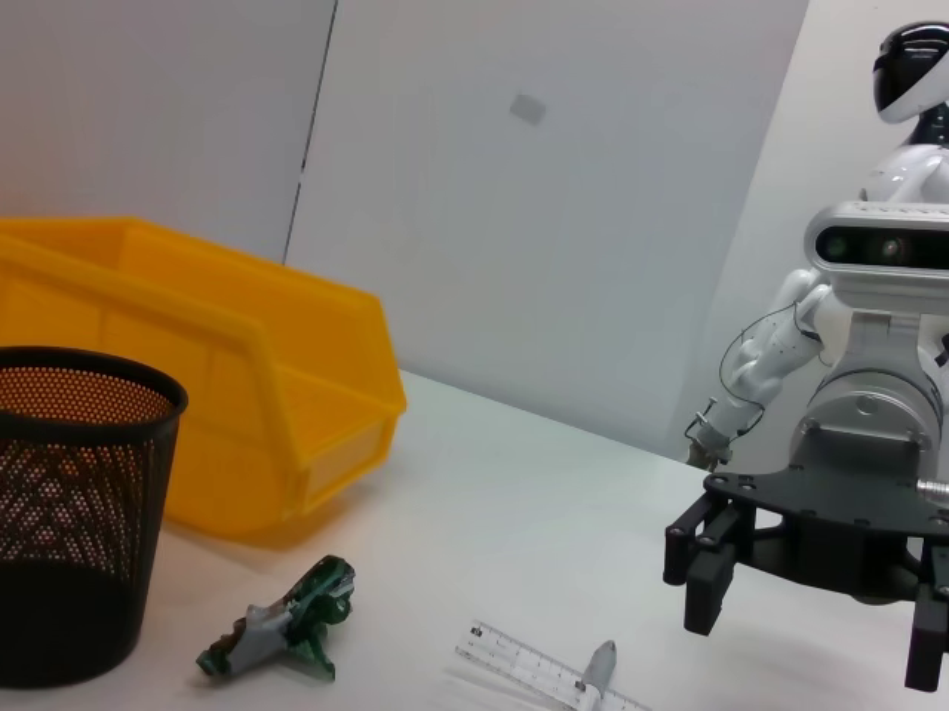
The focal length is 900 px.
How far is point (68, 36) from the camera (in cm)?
54.5
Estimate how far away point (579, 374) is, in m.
0.87
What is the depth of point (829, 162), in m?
2.44
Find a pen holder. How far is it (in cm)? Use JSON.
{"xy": [67, 519], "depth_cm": 31.9}
